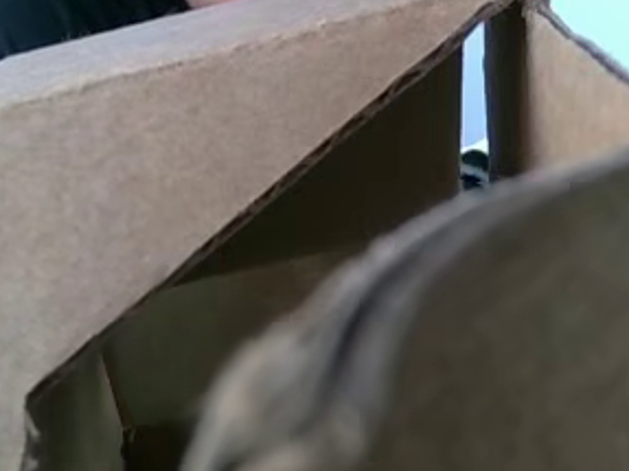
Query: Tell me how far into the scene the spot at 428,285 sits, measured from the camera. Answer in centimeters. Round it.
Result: 7 cm
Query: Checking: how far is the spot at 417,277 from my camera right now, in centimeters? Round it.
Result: 7 cm
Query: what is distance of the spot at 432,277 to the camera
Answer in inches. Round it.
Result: 3 in
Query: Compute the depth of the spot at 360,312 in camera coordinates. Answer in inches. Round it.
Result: 3 in
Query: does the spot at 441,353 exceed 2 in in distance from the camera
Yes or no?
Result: yes
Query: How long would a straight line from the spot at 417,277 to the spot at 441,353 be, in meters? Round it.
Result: 0.01 m
